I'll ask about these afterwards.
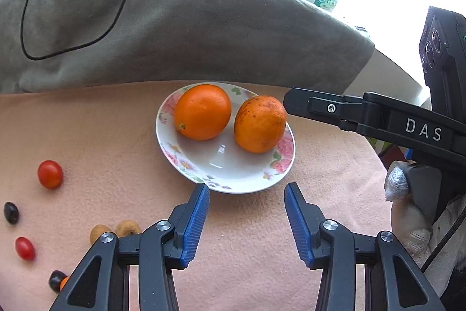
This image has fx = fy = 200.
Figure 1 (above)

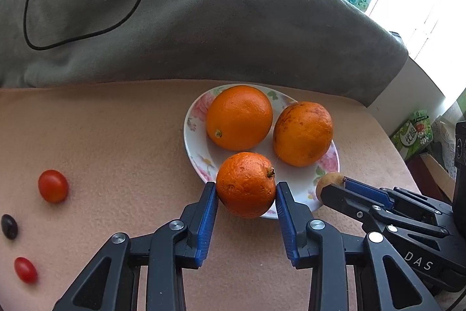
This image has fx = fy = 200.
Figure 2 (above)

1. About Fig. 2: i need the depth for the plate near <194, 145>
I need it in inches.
That's 6.9 in.
